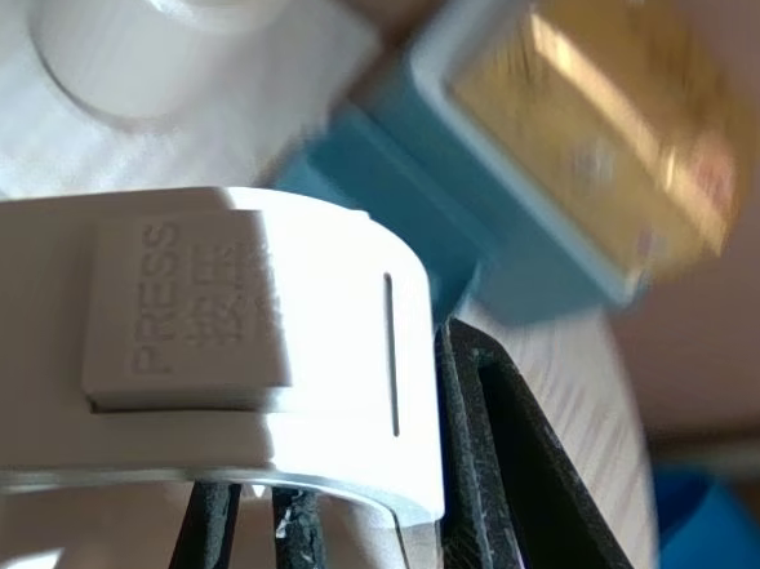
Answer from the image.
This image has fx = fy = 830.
Could you tell me the width of the yellow box? 0.14 metres.
Please tell me the depth of the yellow box as seen from the camera. 0.36 metres.
